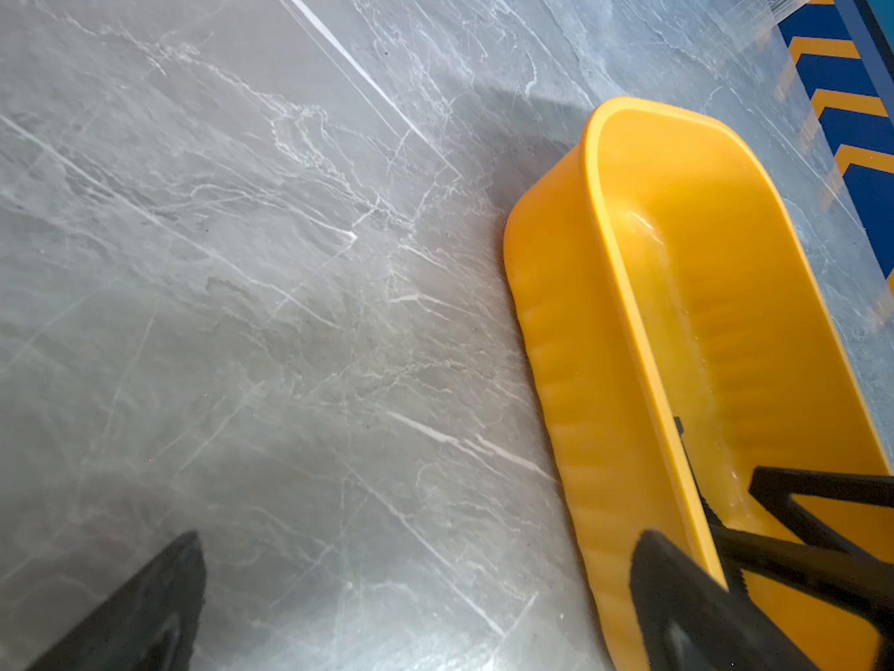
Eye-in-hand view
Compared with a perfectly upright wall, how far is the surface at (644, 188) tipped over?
Approximately 3 deg.

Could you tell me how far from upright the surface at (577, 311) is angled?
Approximately 9 deg.

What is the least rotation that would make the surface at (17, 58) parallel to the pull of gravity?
Approximately 90 deg.

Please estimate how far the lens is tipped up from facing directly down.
Approximately 35 deg.

